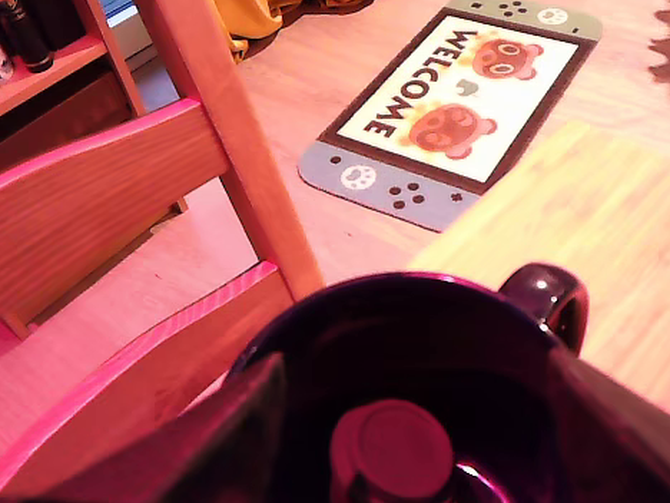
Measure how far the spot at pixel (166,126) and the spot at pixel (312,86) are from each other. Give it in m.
Somewhere around 1.37 m.
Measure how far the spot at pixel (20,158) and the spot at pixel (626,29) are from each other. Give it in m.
Somewhere around 1.48 m.
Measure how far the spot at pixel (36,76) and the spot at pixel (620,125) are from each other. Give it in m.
Somewhere around 1.17 m.
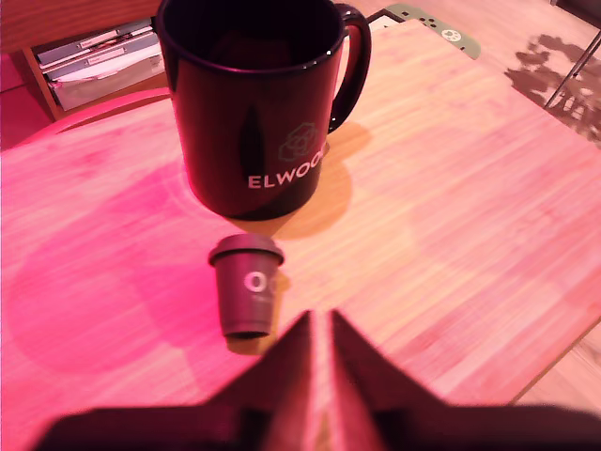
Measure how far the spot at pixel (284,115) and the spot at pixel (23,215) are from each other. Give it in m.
Somewhere around 0.16 m.
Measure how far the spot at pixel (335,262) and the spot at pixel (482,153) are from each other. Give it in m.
Somewhere around 0.14 m.
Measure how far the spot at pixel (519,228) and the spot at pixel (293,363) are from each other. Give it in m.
Somewhere around 0.21 m.
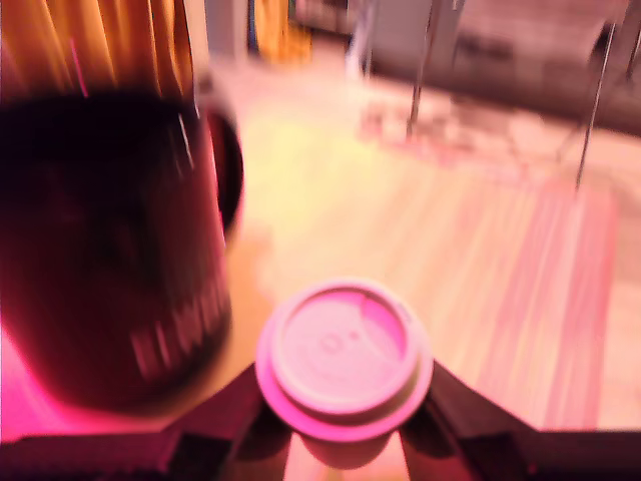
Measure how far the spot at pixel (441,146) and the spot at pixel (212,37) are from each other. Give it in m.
Somewhere around 1.38 m.
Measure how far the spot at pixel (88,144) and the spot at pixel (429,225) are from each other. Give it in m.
Somewhere around 0.18 m.
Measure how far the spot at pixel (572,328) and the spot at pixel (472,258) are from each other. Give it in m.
Somewhere around 0.06 m.
